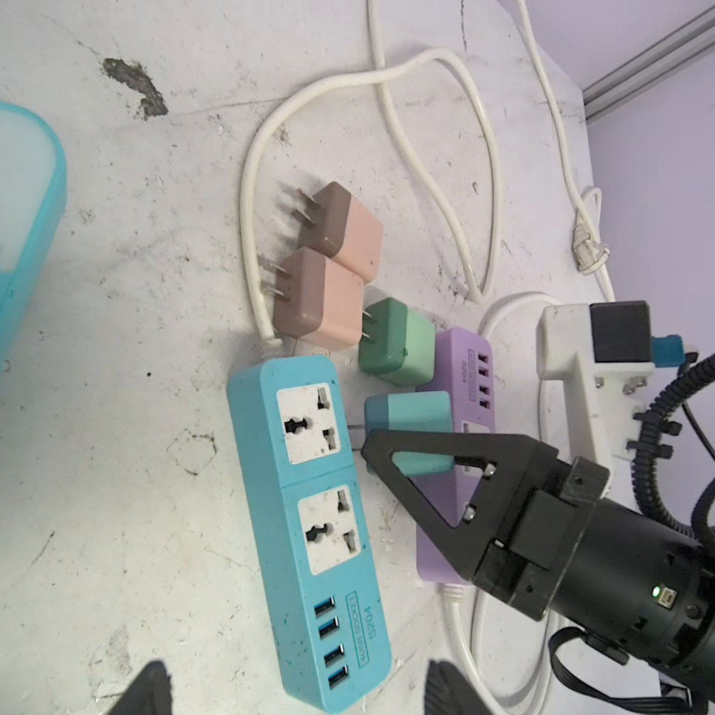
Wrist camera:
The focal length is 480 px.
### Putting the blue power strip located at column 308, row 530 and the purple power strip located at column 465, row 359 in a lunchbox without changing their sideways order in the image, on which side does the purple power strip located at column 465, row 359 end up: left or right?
right

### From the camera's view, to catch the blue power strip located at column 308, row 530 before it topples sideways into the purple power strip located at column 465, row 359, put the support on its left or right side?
right

